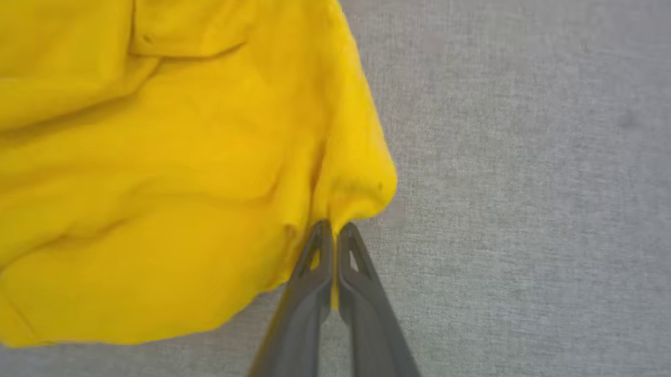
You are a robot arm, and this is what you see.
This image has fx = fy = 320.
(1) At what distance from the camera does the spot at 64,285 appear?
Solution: Approximately 0.111 metres.
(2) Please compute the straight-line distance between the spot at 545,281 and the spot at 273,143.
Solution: Close to 0.134 metres.
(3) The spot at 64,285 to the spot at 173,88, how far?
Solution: About 0.095 metres, straight-line.
